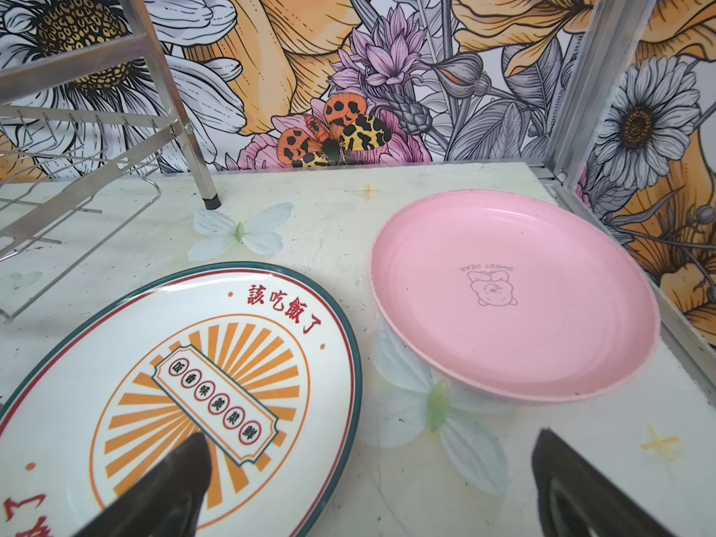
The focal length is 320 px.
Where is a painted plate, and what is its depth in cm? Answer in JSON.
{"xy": [223, 352], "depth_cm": 22.4}
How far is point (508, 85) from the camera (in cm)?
39.8
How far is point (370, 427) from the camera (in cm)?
19.1
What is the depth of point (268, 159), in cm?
44.7
